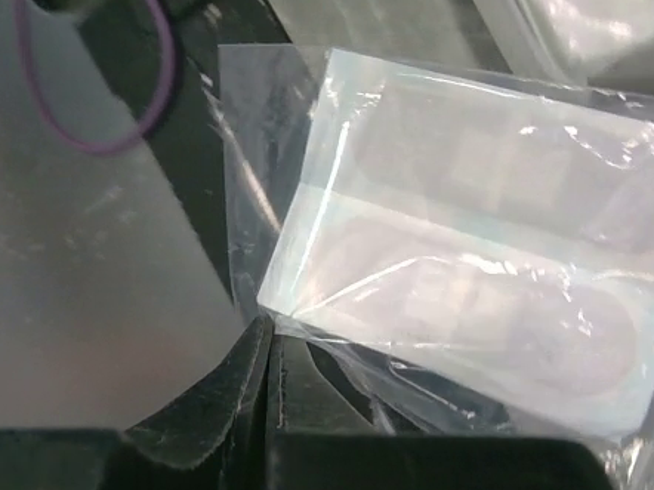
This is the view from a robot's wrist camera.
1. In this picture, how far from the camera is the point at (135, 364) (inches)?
I'd estimate 16.0 inches.
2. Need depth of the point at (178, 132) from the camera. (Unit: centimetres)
About 39.2 centimetres from the camera.
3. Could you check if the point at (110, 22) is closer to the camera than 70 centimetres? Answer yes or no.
yes
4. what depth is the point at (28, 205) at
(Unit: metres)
Depth: 0.428 metres.
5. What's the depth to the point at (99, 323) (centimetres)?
About 41.3 centimetres from the camera.
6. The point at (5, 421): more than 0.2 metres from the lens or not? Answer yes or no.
yes
